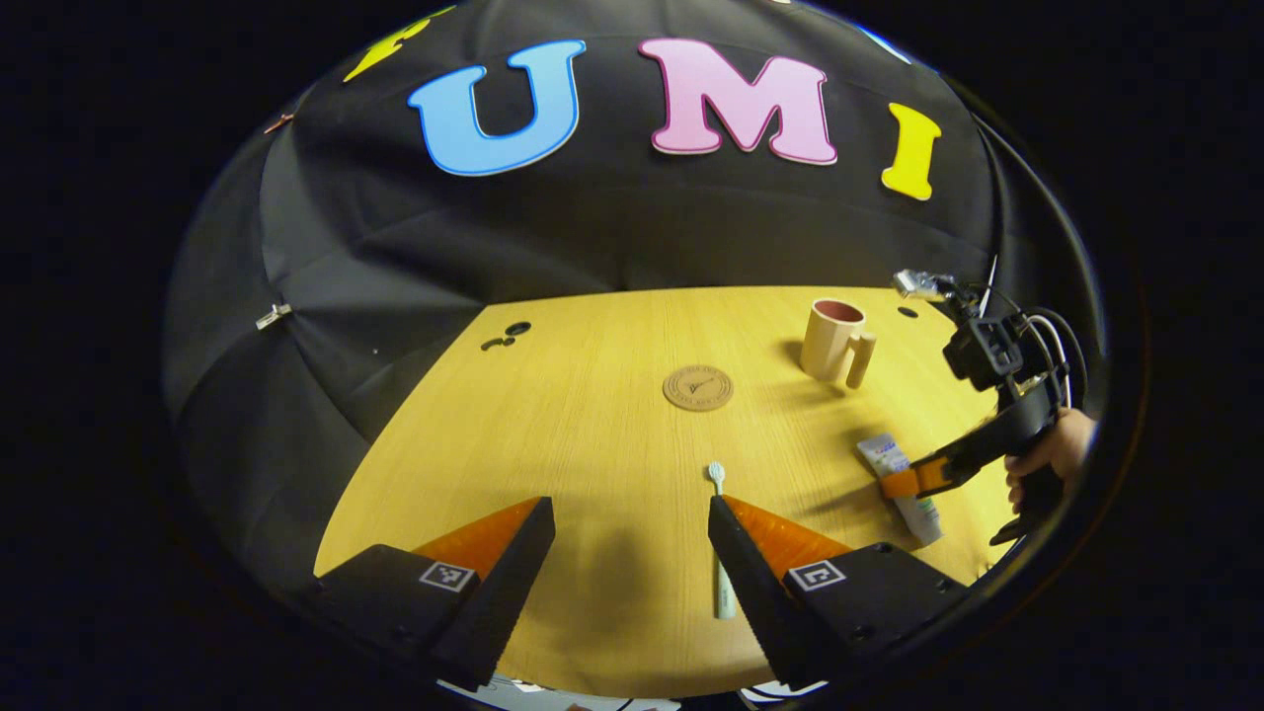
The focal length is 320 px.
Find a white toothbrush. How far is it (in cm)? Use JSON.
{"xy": [722, 595], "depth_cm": 16.9}
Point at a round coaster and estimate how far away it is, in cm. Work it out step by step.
Position in the image: (695, 386)
Endpoints: (663, 388), (733, 388)
Apparent size = 733 − 663 = 70 px
Physical size ≈ 8.9 cm
Distance = focal length × physical size ÷ apparent size = 320 × 8.9 ÷ 70 = 40.7 cm
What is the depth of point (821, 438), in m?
0.29
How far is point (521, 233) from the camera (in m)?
0.53
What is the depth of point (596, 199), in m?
0.49
